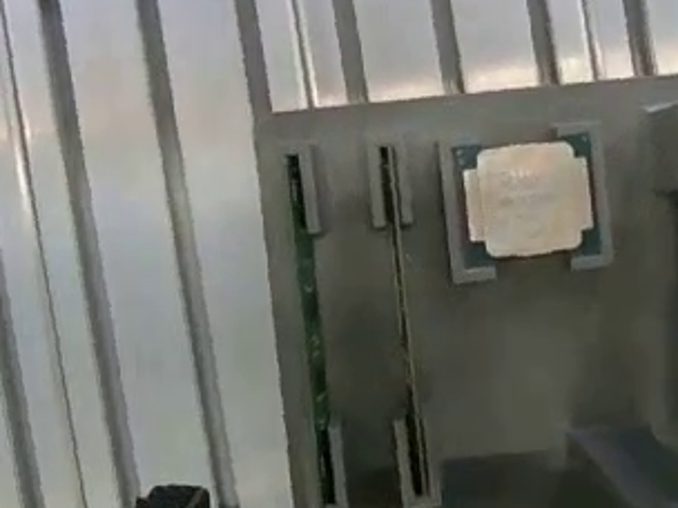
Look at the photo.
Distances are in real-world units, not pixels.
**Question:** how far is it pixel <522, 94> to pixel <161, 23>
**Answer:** Approx. 15.1 centimeters.

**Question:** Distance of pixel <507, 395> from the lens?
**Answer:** Approx. 35.8 centimeters.

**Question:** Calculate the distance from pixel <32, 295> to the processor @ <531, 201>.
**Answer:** Approx. 20.6 centimeters.

